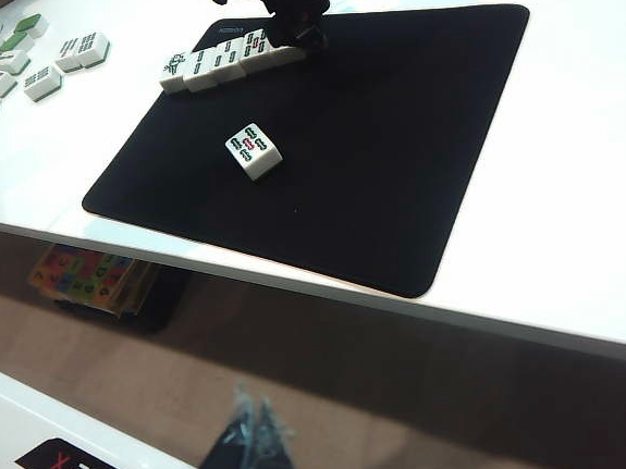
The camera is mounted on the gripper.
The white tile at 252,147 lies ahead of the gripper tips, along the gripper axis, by 0.324 m.
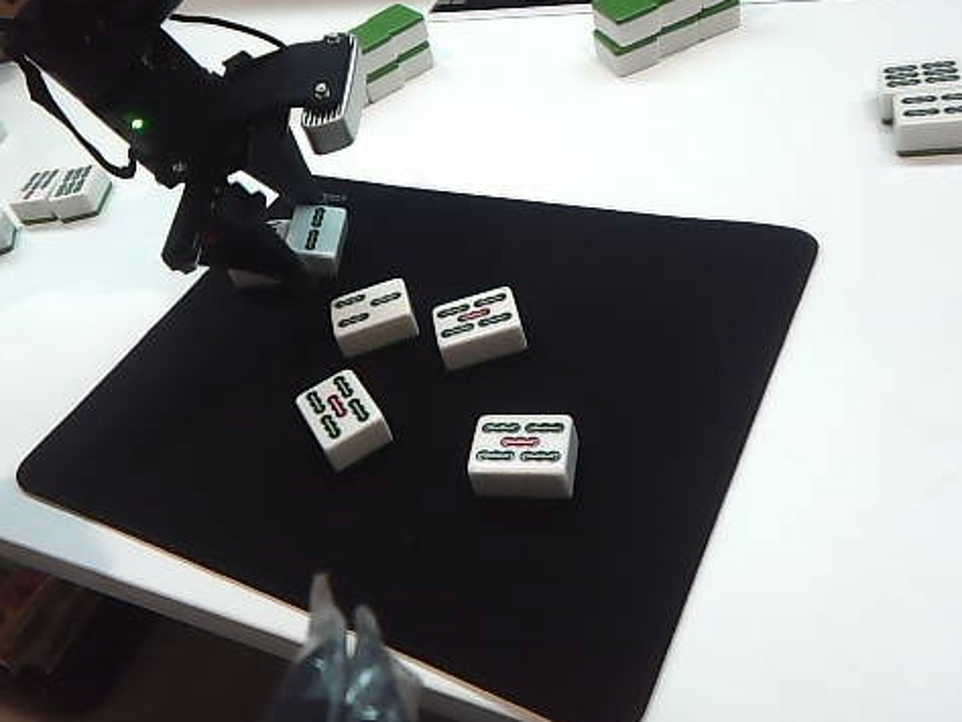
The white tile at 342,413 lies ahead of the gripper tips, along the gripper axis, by 0.285 m.
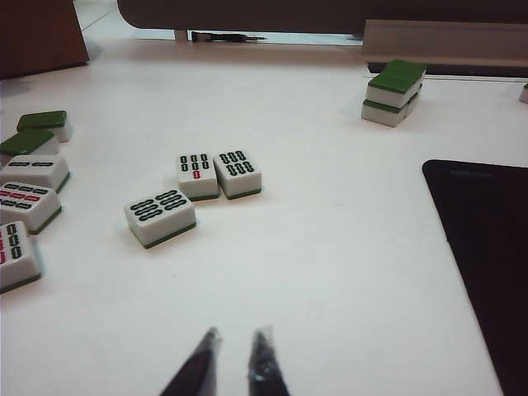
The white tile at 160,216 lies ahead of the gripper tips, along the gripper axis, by 0.173 m.
